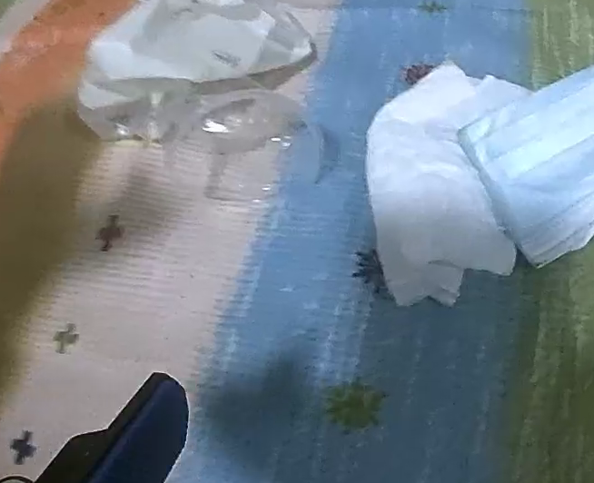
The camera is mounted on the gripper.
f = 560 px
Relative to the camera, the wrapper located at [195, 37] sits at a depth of 25.1 cm.
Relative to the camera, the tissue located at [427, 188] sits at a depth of 22.8 cm.
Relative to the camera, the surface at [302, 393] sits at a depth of 20.4 cm.
